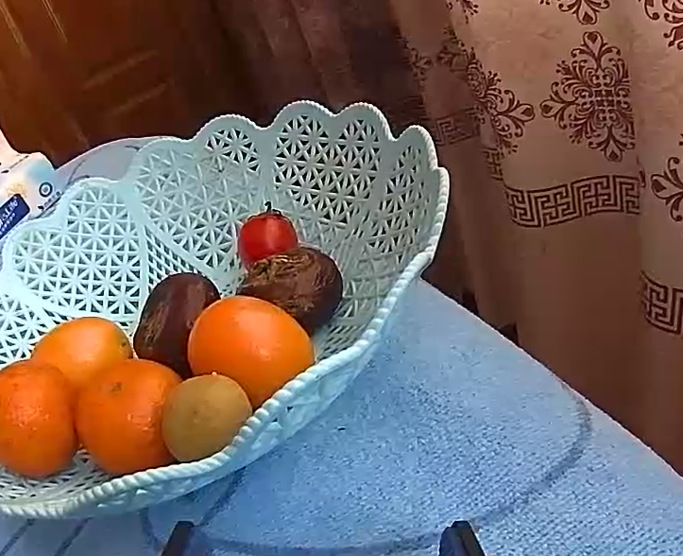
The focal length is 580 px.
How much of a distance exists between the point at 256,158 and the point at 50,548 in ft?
0.64

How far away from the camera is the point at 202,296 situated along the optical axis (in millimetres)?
202

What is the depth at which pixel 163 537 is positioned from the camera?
0.517ft

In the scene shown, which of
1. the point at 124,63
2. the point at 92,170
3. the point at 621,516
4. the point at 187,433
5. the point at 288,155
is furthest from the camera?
the point at 124,63

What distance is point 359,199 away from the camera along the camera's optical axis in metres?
0.24

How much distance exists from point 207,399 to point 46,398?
6.0 cm

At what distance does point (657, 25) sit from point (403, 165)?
0.26 m

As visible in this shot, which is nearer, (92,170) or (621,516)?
(621,516)

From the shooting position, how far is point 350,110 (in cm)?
23.7

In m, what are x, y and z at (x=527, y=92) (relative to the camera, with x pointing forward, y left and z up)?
(0.569, -0.193, 0.201)

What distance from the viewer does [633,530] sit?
0.383 ft

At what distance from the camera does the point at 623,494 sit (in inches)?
5.00

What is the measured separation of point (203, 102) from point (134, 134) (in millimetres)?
172

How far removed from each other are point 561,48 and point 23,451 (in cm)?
58.1

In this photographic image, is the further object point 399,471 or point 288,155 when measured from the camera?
point 288,155

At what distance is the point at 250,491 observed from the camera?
16.3 centimetres

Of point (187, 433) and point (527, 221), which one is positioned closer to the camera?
point (187, 433)

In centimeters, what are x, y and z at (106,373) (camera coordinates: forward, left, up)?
(17.4, 7.6, -2.9)

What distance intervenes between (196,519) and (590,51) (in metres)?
0.57

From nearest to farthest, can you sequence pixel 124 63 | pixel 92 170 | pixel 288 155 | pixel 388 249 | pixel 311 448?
pixel 311 448 → pixel 388 249 → pixel 288 155 → pixel 92 170 → pixel 124 63

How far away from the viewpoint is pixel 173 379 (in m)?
0.17

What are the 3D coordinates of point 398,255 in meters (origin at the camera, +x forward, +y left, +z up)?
(0.200, -0.019, 0.008)

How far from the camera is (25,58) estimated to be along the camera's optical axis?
1098mm
